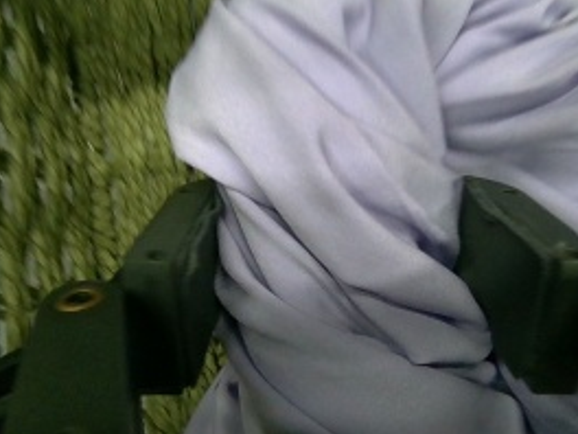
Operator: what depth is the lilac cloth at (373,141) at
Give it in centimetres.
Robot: The depth is 9 centimetres.
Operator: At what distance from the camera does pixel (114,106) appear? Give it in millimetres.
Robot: Looks like 136 millimetres.
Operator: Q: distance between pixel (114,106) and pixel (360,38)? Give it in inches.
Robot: Just about 3 inches.
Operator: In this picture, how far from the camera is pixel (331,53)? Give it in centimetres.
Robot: About 9 centimetres.
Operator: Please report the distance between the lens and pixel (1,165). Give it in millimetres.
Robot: That's 101 millimetres.
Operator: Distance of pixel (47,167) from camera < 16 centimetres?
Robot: Yes
